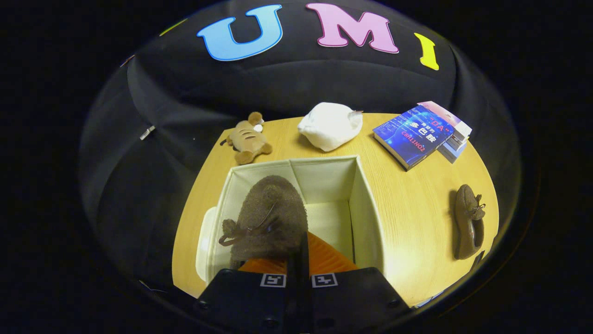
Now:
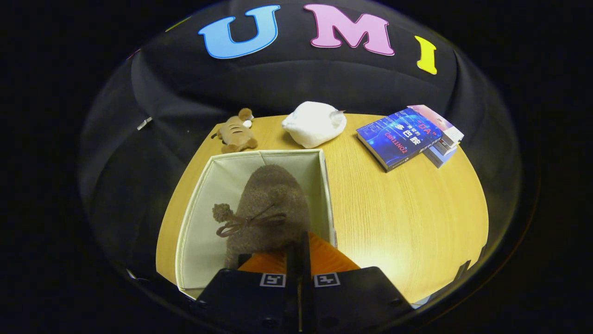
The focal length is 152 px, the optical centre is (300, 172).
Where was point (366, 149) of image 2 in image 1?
[384, 148]
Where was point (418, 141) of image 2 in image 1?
[433, 138]
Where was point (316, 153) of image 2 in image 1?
[352, 159]
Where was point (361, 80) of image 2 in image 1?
[370, 79]
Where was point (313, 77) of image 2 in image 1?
[322, 77]
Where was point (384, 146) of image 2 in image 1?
[403, 145]
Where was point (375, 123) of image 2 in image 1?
[390, 122]
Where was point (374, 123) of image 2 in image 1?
[389, 122]
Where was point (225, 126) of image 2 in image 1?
[236, 132]
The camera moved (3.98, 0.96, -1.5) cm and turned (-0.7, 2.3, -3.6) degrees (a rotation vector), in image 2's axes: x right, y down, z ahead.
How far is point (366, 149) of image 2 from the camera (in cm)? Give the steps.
Same point in image 1: (384, 148)
Lens distortion: too large to triangulate
Depth by eye ≈ 42.1 cm
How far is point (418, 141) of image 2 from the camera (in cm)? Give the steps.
Same point in image 1: (433, 138)
Lens distortion: too large to triangulate
Depth by eye ≈ 33.0 cm
